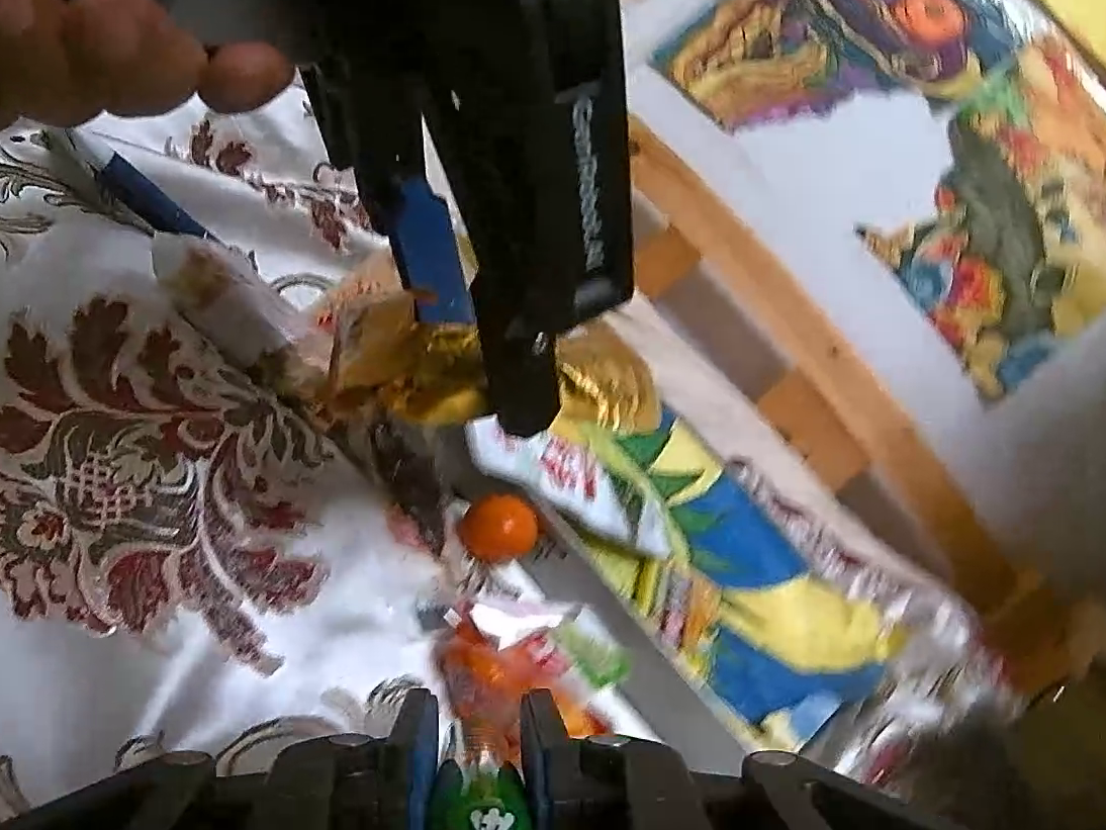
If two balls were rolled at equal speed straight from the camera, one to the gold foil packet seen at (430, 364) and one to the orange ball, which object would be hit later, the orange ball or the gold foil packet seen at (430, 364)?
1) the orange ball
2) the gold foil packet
1) the orange ball
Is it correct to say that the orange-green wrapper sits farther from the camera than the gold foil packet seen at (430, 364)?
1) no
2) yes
2) yes
